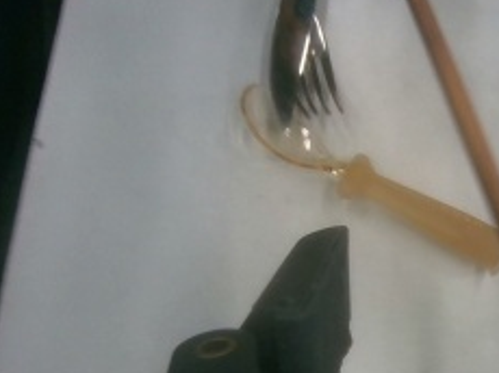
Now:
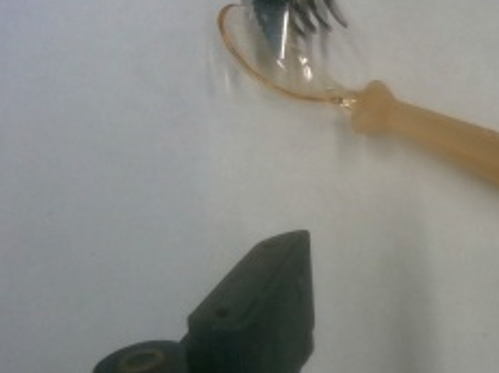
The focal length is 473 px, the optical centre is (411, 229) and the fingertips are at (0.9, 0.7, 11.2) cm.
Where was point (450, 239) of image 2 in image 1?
[407, 290]
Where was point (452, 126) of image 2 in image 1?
[418, 199]
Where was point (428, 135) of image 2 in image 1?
[398, 204]
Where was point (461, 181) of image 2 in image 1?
[421, 243]
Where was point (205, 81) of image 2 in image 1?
[222, 142]
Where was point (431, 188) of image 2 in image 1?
[396, 247]
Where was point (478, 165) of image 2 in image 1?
[436, 233]
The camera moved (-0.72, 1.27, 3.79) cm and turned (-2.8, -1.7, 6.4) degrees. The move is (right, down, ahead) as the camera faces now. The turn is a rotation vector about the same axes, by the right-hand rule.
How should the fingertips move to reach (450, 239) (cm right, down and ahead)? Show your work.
Same point in image 1: (407, 290)
Lens distortion: small
With the camera's turn undone = (407, 290) rotated by (2.8, 1.7, -6.4) degrees = (427, 266)
Shift in y = 266 − 239 = 27 px
Pixels from centre = 266 − 229 = 37 px
Depth = (focal length × move down − pixels from centre × move ahead) / shift = (473 × 1.27 − 37 × 3.79) / 27 = (600.71 − 140.23) / 27 = 460.48 / 27 = 17.1 cm
Right of the camera = (x − centre x) × depth / focal length = (450 − 411) × 17.1 / 473 = 1.4 cm
Down from the camera = (y − centre y) × depth / focal length = (239 − 229) × 17.1 / 473 = 0.4 cm
From the fingertips = (right, down, depth) − fingertips = (1.4, 0.4, 17.1) − (0.9, 0.7, 11.2) = (0.5, -0.3, 5.9) cm
Would the fingertips close on that exact spot? no
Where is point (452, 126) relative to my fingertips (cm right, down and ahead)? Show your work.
Same point in image 1: (418, 199)
Lens distortion: small
With the camera's turn undone = (418, 199) rotated by (2.8, 1.7, -6.4) degrees = (427, 174)
Shift in y = 174 − 126 = 48 px
Pixels from centre = 174 − 229 = -55 px
Depth = (focal length × move down − pixels from centre × move ahead) / shift = (473 × 1.27 − (-55) × 3.79) / 48 = (600.71 − (-208.45)) / 48 = 809.16 / 48 = 16.9 cm
Right of the camera = (x − centre x) × depth / focal length = (452 − 411) × 16.9 / 473 = 1.5 cm
Down from the camera = (y − centre y) × depth / focal length = (126 − 229) × 16.9 / 473 = -3.7 cm
From the fingertips = (right, down, depth) − fingertips = (1.5, -3.7, 16.9) − (0.9, 0.7, 11.2) = (0.6, -4.4, 5.7) cm
Would the fingertips close on that exact spot? no
